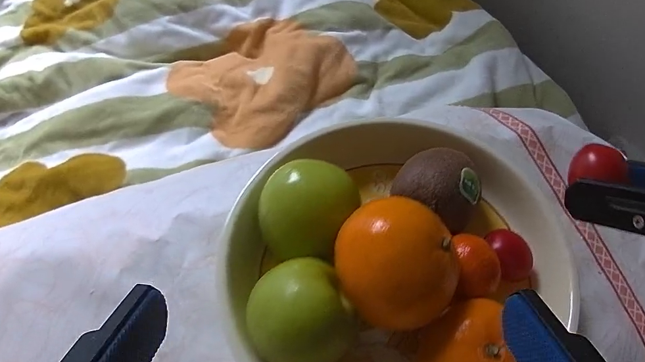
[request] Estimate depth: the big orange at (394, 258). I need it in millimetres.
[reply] Approximately 160 mm
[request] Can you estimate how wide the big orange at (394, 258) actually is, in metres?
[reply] Approximately 0.050 m
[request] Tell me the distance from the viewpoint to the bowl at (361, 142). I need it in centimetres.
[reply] Approximately 25.6 cm
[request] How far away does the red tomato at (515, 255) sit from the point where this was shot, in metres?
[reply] Approximately 0.210 m
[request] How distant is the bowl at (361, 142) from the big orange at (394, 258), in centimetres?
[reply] Approximately 11.0 cm
